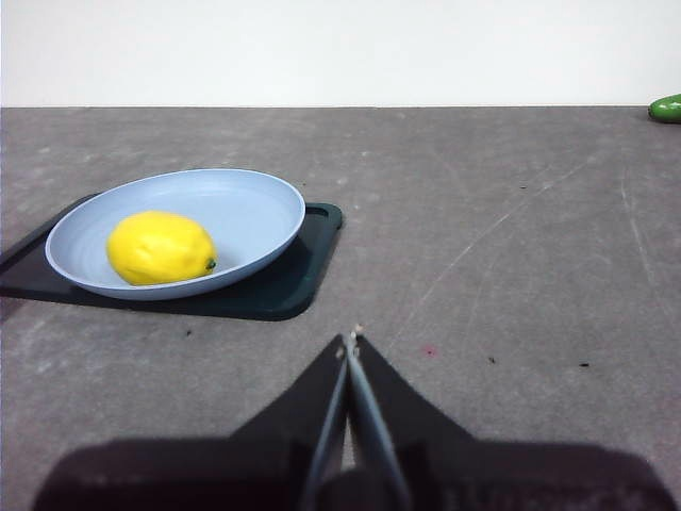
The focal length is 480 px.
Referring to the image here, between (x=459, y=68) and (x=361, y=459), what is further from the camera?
(x=459, y=68)

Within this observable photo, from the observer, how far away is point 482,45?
0.676 m

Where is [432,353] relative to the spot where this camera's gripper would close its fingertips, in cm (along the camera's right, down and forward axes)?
(5.0, 3.2, 17.3)

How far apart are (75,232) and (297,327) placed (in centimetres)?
20.7

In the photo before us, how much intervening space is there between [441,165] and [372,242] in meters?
0.180

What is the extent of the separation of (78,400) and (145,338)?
5.5 cm

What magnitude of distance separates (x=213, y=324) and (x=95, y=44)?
63.1 cm

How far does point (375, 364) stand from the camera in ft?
0.356

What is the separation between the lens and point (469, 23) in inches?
26.13

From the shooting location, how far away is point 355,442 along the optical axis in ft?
0.372

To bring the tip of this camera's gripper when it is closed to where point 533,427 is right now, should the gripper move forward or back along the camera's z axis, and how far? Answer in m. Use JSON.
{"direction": "forward", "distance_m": 0.126}

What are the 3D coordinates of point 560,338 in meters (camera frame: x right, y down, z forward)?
(0.132, 0.053, 0.302)

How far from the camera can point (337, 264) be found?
0.383m

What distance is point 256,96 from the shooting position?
75.6cm

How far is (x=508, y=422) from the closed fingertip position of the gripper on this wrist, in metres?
0.164

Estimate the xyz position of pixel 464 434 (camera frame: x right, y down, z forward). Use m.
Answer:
(0.020, 0.031, 0.083)

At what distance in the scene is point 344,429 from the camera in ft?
0.389

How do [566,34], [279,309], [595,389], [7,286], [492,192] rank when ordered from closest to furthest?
[595,389] < [279,309] < [7,286] < [492,192] < [566,34]

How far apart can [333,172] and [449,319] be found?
10.56 inches

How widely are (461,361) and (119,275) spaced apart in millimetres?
228

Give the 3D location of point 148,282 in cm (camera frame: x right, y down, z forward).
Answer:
(-13.1, 1.9, 31.4)

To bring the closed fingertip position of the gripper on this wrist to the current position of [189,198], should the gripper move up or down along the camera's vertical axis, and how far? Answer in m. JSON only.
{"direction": "up", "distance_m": 0.082}

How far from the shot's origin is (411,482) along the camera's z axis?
66 millimetres

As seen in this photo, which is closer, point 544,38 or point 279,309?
point 279,309

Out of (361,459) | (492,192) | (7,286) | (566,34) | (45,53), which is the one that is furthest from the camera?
(45,53)

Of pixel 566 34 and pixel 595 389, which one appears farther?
pixel 566 34

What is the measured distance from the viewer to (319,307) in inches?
13.35
